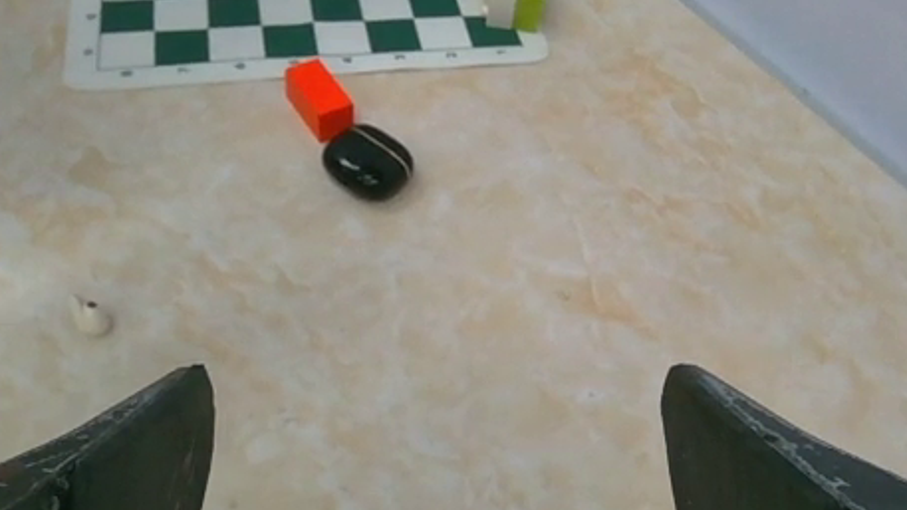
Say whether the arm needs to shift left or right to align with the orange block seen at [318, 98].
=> Left.
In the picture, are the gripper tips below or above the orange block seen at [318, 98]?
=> Below.
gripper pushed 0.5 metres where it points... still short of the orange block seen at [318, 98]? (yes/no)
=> No.
